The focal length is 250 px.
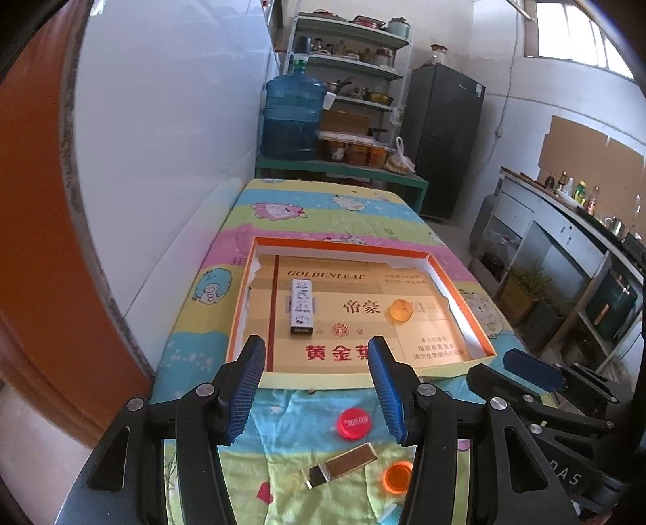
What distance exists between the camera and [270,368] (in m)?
0.233

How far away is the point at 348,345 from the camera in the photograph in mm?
270

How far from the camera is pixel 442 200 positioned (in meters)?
2.096

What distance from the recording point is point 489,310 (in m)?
0.359

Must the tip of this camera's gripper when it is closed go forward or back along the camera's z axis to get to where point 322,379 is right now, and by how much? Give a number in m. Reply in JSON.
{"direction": "forward", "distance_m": 0.075}

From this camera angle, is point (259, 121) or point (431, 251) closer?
point (431, 251)

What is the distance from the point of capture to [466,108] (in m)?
1.521

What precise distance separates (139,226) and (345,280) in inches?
10.88

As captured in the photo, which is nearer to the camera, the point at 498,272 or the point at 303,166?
the point at 303,166

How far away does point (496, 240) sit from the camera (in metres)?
1.336

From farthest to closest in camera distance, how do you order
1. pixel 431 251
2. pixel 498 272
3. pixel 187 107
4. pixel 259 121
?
pixel 498 272 > pixel 259 121 > pixel 431 251 > pixel 187 107

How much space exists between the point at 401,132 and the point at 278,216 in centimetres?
204.8

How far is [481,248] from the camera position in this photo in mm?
1446

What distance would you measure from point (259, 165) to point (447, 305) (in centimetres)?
93.2

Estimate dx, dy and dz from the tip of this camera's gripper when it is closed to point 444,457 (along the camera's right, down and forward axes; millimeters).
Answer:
(34, 13, -84)

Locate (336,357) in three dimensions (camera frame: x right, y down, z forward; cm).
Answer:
(1.9, 8.6, 25.5)

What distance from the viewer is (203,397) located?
0.228 ft

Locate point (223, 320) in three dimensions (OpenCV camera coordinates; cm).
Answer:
(-11.0, 5.1, 27.1)

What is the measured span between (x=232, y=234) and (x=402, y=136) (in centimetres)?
215.1

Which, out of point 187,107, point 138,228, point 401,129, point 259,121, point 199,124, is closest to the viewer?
point 138,228

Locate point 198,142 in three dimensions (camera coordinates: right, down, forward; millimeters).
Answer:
(-169, -188, 284)

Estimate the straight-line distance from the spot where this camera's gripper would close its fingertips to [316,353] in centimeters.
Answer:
13.5

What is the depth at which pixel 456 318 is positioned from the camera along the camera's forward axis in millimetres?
325

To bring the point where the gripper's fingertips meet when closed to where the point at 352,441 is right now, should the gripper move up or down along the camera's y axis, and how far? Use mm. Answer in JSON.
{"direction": "down", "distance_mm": 110}

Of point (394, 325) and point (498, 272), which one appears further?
point (498, 272)

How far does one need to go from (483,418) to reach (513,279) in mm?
1493

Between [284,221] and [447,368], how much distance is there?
1.333 ft
